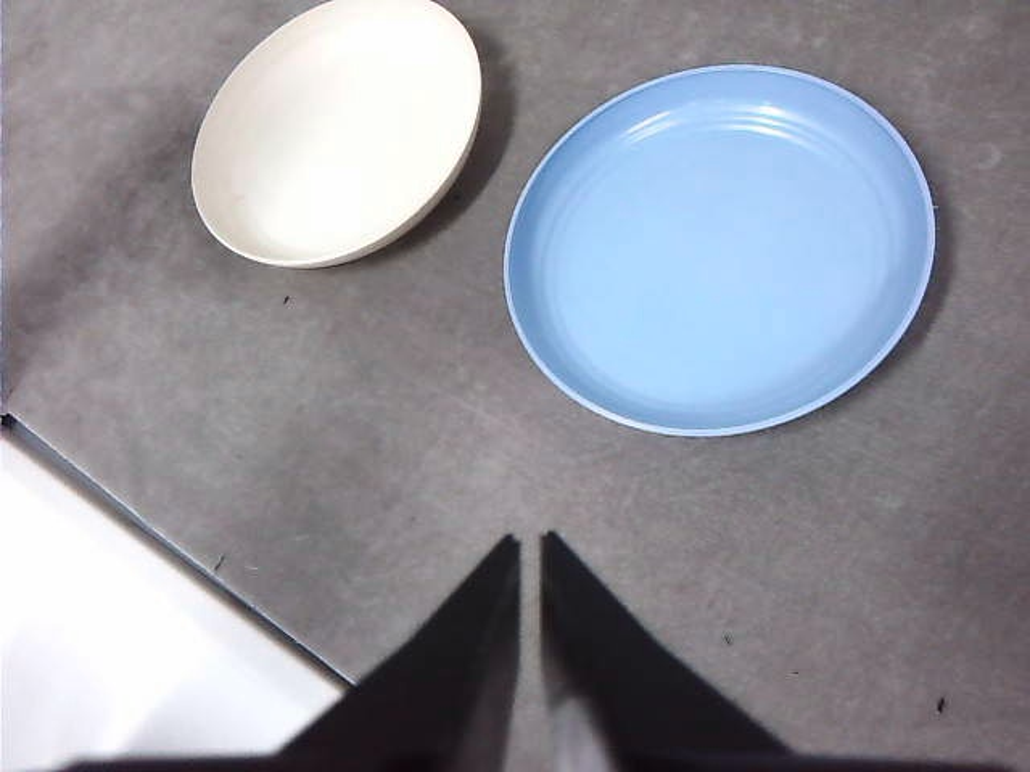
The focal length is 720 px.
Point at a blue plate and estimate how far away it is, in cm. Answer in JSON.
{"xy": [720, 245], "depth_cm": 36.9}
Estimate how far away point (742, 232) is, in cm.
36.7
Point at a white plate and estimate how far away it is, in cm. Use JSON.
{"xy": [338, 132], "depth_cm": 47.4}
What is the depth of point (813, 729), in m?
0.291
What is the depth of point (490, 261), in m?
0.412
